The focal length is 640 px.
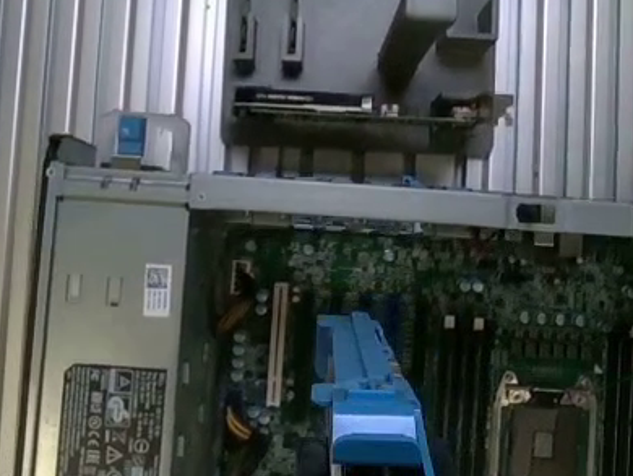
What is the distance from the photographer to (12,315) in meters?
0.477

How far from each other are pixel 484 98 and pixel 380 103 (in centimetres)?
10.5

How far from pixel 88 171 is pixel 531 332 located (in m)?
0.326

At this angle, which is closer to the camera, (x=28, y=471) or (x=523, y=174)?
(x=28, y=471)

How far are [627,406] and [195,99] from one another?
0.394 meters

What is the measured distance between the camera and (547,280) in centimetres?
46.8

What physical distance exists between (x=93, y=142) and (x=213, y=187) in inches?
8.18

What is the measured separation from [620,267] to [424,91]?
195 millimetres

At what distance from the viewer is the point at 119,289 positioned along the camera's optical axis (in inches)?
12.42

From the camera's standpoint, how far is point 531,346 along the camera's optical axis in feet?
1.520

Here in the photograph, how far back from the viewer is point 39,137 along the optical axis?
1.576 ft

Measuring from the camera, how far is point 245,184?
1.028 ft

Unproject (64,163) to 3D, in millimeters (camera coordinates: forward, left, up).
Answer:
(321, 127, 38)

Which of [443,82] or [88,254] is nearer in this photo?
[88,254]

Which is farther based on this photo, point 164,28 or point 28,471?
point 164,28

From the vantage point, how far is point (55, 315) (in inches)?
12.39

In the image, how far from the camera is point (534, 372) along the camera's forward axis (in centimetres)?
46.8

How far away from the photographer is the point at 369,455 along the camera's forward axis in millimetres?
113

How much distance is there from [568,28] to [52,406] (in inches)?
17.56

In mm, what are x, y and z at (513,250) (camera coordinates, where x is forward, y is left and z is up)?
(465, -144, -9)

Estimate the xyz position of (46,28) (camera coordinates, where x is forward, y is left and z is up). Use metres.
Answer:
(0.479, 0.206, 0.160)
